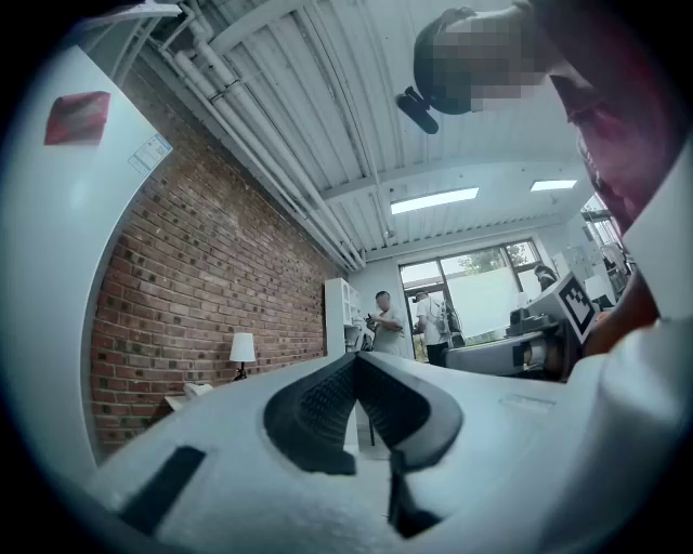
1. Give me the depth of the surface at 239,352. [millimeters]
830
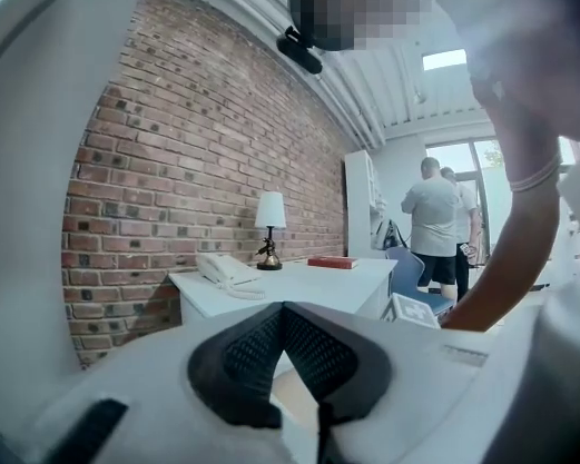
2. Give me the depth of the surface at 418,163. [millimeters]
2410
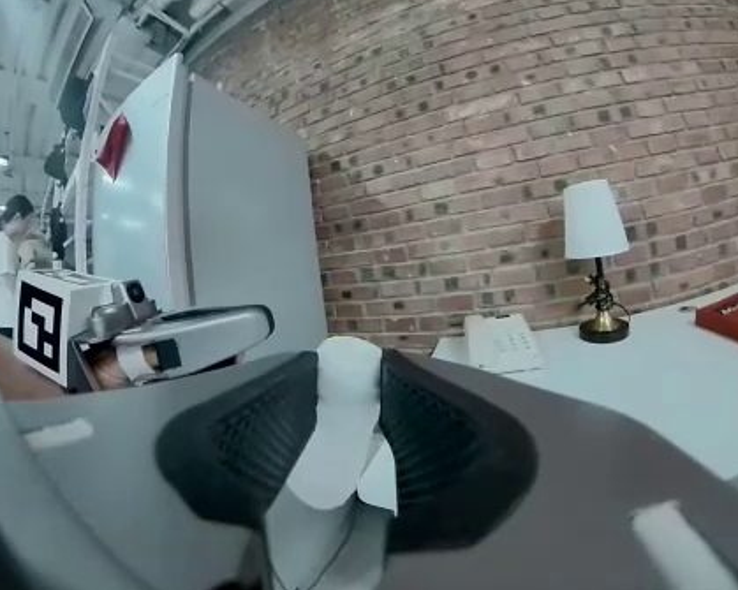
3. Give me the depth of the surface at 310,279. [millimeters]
871
